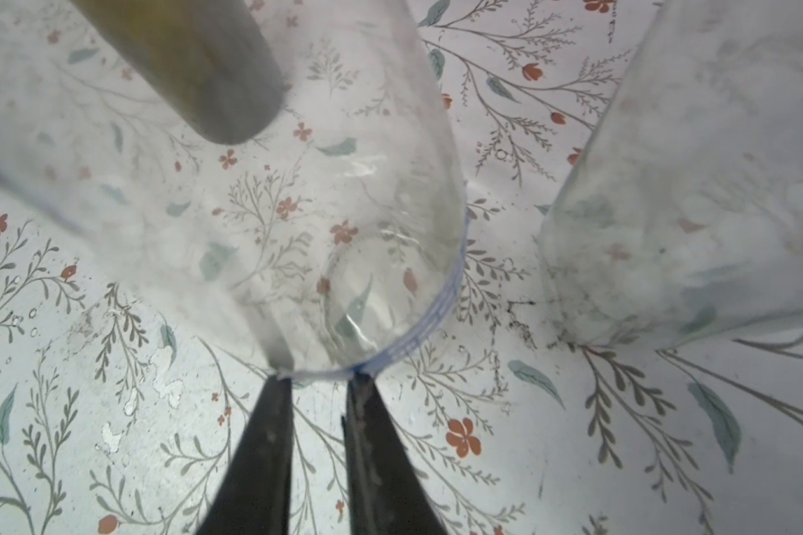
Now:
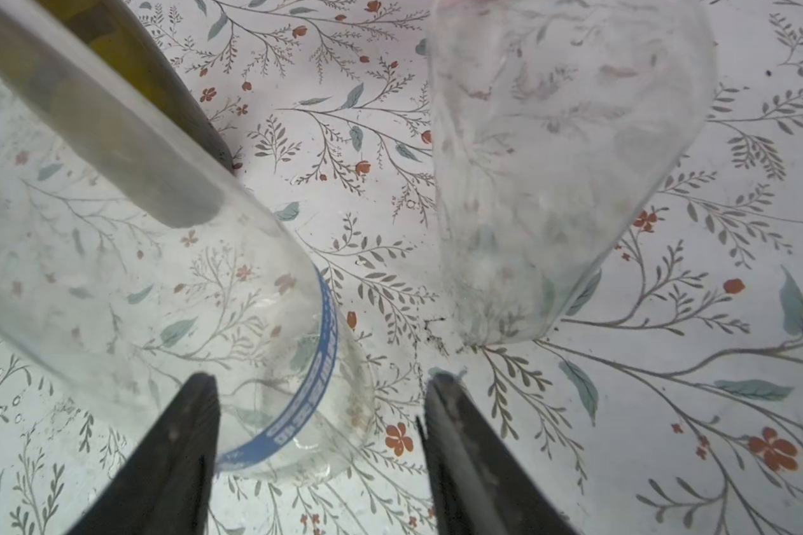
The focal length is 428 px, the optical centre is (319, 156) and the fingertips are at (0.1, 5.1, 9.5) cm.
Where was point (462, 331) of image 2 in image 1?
[557, 322]
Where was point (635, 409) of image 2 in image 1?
[795, 463]
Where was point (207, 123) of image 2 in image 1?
[254, 27]
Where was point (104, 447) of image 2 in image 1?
[120, 380]
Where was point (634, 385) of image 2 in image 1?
[797, 432]
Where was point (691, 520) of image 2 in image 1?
out of view
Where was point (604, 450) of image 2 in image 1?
[743, 506]
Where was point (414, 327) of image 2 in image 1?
[494, 307]
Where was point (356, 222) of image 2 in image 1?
[428, 168]
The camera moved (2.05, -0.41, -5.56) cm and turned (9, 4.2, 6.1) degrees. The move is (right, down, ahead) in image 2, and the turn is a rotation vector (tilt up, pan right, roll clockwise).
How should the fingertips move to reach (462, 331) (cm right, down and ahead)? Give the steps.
Same point in image 1: (557, 322)
Lens distortion: small
With the camera's turn undone = (557, 322) rotated by (-9, -4.2, -6.1) degrees = (553, 370)
Disparity in x = 553 - 462 = 91 px
Pixels from centre = 553 - 319 = 234 px
Depth = (focal length · move right - pixels from centre · move ahead) / disparity = (428 · 2.05 - 234 · (-5.56)) / 91 = (877.4 - (-1301.04)) / 91 = 2178.44 / 91 = 23.9 cm
Right of the camera ≈ 8.0 cm
Down from the camera ≈ 9.1 cm
From the fingertips = (right, down, depth) - fingertips = (8.0, 9.1, 23.9) - (0.1, 5.1, 9.5) = (7.9, 4.0, 14.4) cm
Between the fingers? no
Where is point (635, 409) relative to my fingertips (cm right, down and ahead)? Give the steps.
Same point in image 1: (795, 463)
Lens distortion: small
With the camera's turn undone = (795, 463) rotated by (-9, -4.2, -6.1) degrees = (814, 490)
Disparity in x = 814 - 635 = 179 px
Pixels from centre = 814 - 319 = 495 px
Depth = (focal length · move right - pixels from centre · move ahead) / disparity = (428 · 2.05 - 495 · (-5.56)) / 179 = (877.4 - (-2752.2)) / 179 = 3629.6 / 179 = 20.3 cm
Right of the camera ≈ 15.0 cm
Down from the camera ≈ 11.2 cm
From the fingertips = (right, down, depth) - fingertips = (15.0, 11.2, 20.3) - (0.1, 5.1, 9.5) = (14.9, 6.1, 10.8) cm
Between the fingers? no
